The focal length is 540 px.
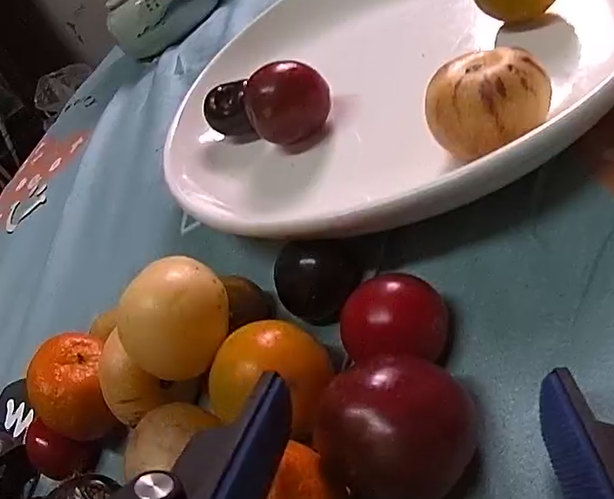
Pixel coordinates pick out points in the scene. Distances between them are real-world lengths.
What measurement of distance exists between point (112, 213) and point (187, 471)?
285 mm

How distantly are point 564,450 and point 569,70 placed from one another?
0.520 feet

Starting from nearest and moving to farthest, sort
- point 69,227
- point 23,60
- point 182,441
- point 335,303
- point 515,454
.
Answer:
point 515,454
point 182,441
point 335,303
point 69,227
point 23,60

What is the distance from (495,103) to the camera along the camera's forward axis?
0.155 meters

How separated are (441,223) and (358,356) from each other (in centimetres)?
6.0

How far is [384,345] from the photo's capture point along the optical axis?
14.7 centimetres

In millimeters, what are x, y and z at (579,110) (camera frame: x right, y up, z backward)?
(78, 41, -138)

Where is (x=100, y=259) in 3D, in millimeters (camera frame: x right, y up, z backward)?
(-128, -6, -314)

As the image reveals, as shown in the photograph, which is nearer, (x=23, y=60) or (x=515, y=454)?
(x=515, y=454)

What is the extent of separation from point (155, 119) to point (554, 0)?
302mm

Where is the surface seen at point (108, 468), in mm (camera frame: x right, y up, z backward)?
(-88, -91, -205)

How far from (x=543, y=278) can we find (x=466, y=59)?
0.267 ft

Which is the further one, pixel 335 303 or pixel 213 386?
pixel 335 303

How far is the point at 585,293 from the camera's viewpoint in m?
0.138

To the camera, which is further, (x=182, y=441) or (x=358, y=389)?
(x=182, y=441)

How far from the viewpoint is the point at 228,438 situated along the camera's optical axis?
9.7 cm

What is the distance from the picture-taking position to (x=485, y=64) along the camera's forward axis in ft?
0.542

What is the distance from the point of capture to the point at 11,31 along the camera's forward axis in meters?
1.393

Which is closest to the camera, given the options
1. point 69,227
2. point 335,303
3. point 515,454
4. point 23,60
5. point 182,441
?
point 515,454

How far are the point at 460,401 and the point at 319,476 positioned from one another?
0.040m

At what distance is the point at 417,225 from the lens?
0.620ft

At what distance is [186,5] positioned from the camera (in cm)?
51.4

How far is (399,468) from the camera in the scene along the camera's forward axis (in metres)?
0.113
